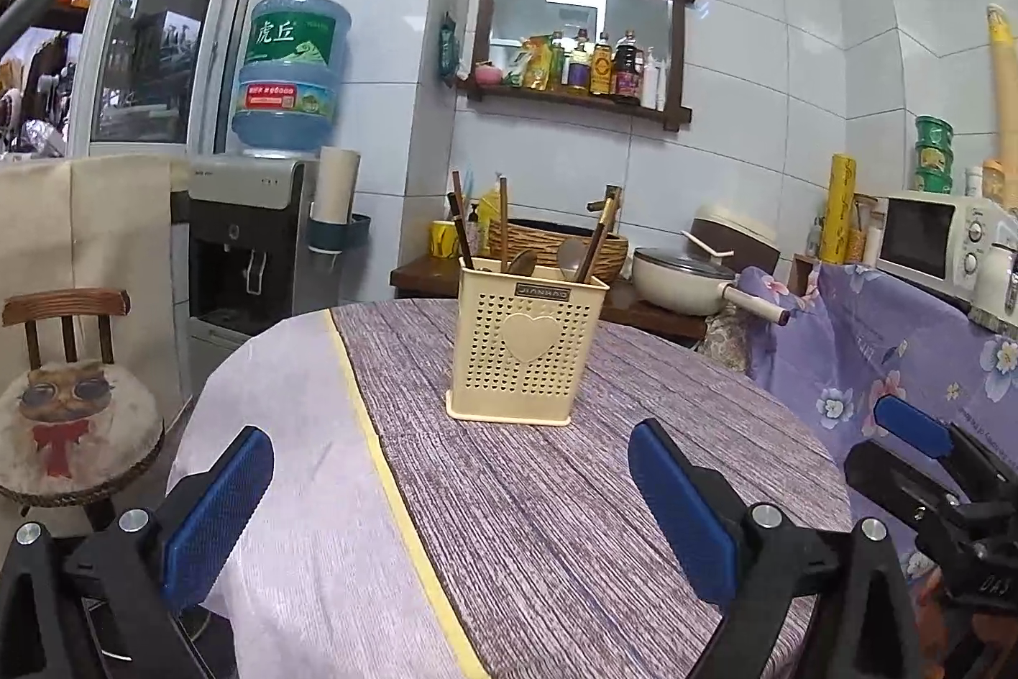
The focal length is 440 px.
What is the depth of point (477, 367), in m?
0.42
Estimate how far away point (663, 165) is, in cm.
128.0
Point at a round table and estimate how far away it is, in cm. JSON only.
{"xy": [556, 507], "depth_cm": 31.5}
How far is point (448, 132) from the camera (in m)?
1.37
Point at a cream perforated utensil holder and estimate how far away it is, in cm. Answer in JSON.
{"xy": [525, 347], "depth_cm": 41.6}
